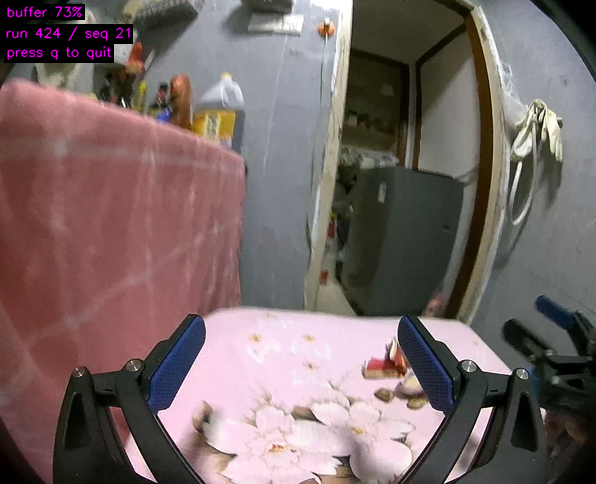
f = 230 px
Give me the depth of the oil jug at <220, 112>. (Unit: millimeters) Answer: Roughly 472 millimeters
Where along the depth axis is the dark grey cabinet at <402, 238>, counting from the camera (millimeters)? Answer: Roughly 1045 millimeters
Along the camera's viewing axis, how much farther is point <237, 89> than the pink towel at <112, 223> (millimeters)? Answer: Roughly 361 millimeters
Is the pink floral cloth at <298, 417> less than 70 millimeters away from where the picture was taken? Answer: No
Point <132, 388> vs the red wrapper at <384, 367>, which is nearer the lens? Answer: Point <132, 388>
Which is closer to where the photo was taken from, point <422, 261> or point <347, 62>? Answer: Point <347, 62>
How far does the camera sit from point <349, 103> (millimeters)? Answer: Roughly 1657 millimeters
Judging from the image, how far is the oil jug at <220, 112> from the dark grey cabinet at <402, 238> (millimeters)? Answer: Roughly 956 millimeters
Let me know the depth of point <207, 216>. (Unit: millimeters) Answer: Roughly 333 millimeters
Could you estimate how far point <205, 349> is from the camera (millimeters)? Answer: Roughly 229 millimeters
